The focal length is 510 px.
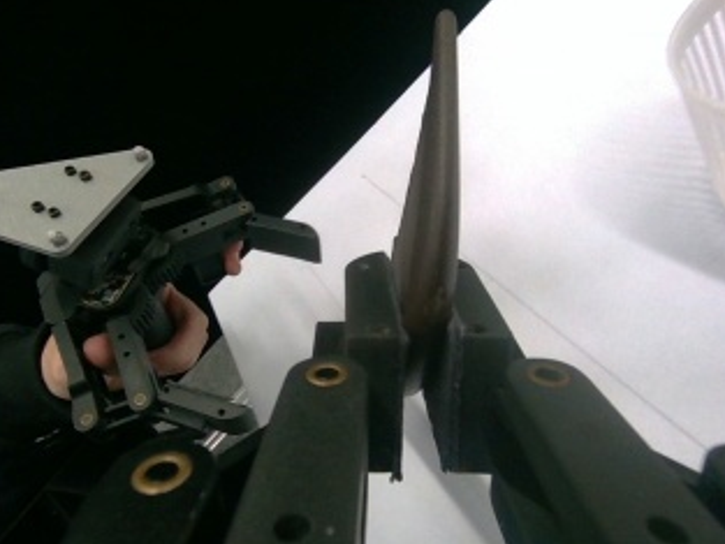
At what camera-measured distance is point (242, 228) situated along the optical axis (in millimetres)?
271

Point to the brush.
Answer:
[429, 211]

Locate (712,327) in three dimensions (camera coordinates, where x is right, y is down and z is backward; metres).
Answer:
(0.165, 0.026, -0.237)

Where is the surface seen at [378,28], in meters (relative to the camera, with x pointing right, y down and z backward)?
(0.036, -0.545, -1.121)

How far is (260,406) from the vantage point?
398 mm

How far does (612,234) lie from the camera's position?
0.293 metres

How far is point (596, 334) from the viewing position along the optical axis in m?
0.269

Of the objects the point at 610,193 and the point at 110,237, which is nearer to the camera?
the point at 110,237

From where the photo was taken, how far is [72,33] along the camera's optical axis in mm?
862

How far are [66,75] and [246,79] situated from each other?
0.329 meters

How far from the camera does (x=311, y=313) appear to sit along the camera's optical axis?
420 millimetres

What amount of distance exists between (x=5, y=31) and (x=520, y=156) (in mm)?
893

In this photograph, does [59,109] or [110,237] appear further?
[59,109]

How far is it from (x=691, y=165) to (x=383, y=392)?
289 millimetres

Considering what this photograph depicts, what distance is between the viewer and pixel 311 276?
0.446 m

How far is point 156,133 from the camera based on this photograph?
99.9cm

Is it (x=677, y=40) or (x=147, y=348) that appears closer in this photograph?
(x=677, y=40)

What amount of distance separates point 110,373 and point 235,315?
0.850 ft
